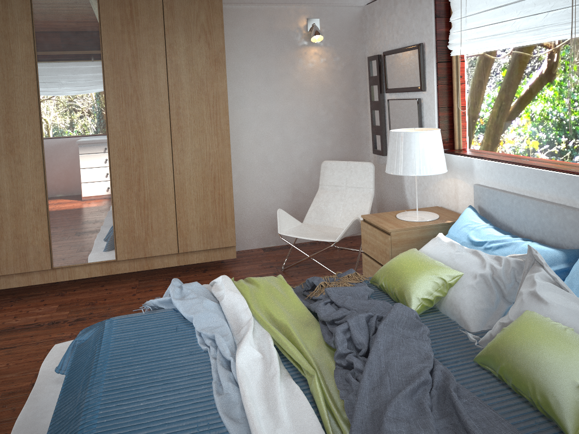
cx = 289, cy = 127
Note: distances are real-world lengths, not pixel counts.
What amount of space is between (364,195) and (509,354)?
230 cm

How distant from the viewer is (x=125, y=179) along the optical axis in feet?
11.8

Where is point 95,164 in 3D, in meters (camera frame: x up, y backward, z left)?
(-0.27, -3.55, 1.40)

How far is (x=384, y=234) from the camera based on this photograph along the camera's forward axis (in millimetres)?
3090

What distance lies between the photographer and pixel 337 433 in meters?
1.49

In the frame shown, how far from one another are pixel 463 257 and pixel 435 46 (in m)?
1.68

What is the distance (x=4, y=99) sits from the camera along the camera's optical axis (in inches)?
133

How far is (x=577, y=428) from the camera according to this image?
4.72 feet

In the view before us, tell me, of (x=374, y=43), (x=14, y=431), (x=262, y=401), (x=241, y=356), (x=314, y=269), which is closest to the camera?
(x=262, y=401)

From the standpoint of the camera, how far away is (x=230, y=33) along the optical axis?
171 inches

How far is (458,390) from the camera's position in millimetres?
1561

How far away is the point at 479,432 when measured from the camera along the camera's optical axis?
130cm

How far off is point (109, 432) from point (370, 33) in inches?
148

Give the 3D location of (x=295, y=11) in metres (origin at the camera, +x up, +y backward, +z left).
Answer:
(1.06, -4.49, -0.05)

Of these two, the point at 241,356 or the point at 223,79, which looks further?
the point at 223,79

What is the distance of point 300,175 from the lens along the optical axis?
458 centimetres

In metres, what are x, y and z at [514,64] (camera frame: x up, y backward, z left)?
(0.38, -2.98, -1.36)

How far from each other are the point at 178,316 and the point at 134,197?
4.53 ft

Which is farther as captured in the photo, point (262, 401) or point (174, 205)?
point (174, 205)

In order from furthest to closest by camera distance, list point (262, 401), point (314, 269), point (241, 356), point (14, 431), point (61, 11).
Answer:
1. point (314, 269)
2. point (61, 11)
3. point (14, 431)
4. point (241, 356)
5. point (262, 401)

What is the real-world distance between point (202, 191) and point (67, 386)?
185cm

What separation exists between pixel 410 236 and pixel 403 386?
1.60 meters
